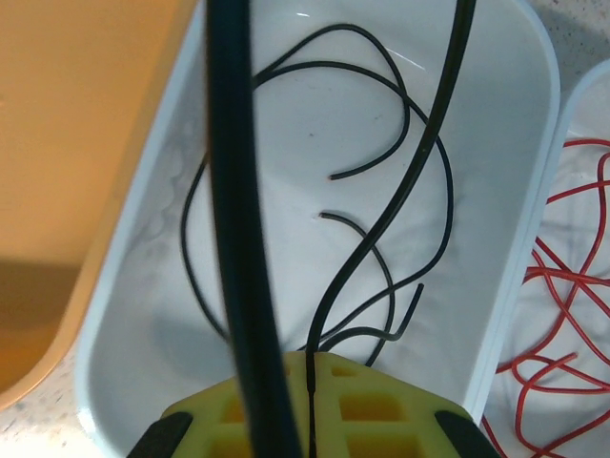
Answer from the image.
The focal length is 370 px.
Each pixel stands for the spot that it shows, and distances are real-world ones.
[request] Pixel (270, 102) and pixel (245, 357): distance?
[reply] 184 mm
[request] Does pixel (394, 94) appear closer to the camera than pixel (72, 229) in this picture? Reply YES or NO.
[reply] NO
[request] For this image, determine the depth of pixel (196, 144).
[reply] 185 mm
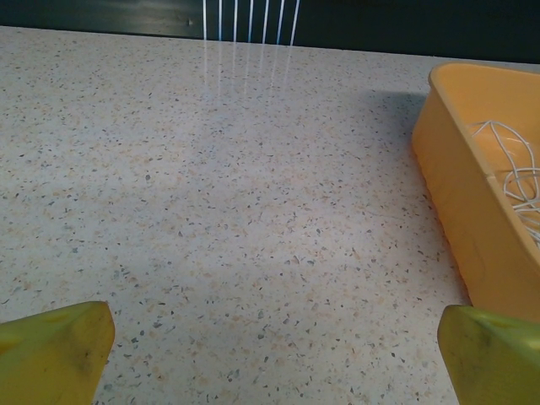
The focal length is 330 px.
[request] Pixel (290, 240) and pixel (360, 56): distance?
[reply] 318 mm
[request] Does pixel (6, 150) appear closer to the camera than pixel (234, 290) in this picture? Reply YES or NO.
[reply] NO
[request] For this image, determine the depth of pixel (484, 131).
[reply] 312 mm
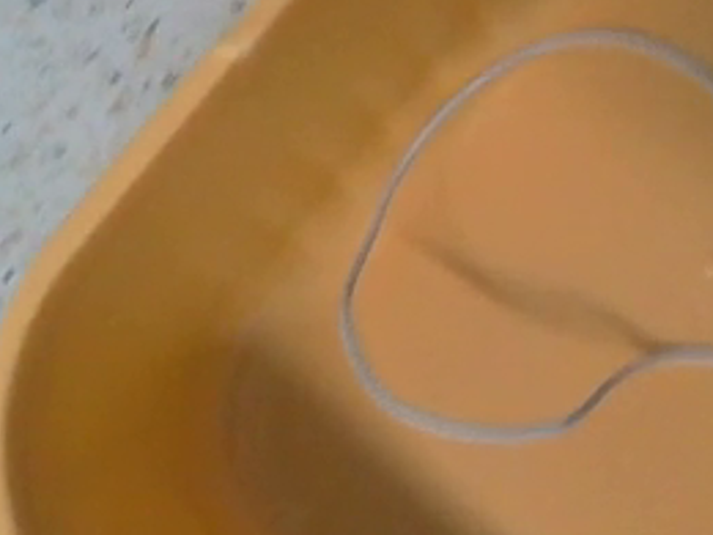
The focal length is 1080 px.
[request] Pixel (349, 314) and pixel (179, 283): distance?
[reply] 40 mm
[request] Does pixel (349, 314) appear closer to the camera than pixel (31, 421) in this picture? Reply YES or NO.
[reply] NO
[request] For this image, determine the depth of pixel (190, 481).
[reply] 225 mm
